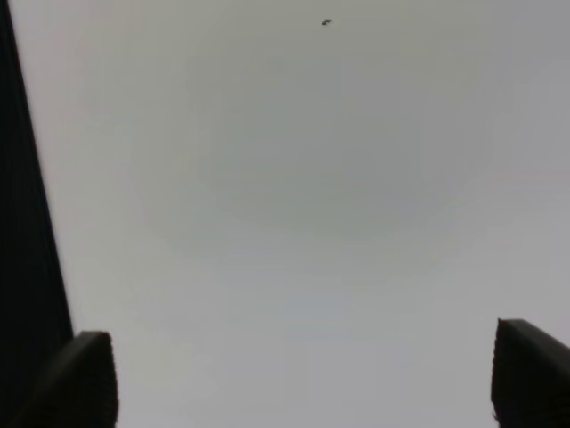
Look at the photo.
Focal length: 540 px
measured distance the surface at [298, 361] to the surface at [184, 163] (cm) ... 12
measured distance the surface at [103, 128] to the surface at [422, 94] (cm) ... 15
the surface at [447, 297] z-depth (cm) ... 27
